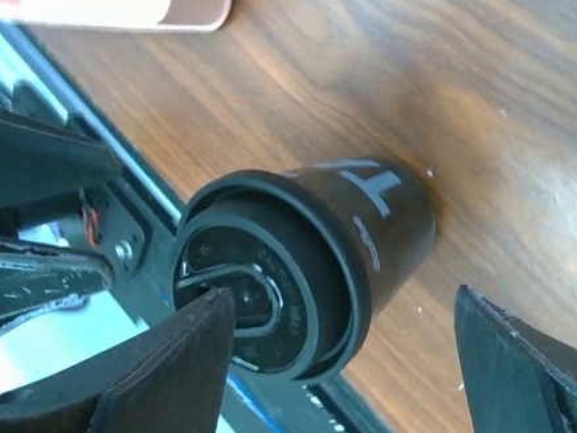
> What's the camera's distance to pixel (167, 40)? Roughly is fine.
Roughly 353mm.
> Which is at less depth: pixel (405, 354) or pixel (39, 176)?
Pixel (39, 176).
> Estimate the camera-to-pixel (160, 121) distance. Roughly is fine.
Roughly 386mm.
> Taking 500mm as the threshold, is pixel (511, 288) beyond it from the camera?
No.
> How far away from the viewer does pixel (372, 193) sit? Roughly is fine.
Roughly 216mm.
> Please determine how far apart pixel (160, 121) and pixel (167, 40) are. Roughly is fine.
Roughly 58mm.
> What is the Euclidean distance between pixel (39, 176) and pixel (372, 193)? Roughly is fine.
Roughly 124mm.
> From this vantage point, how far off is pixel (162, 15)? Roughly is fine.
Roughly 287mm.
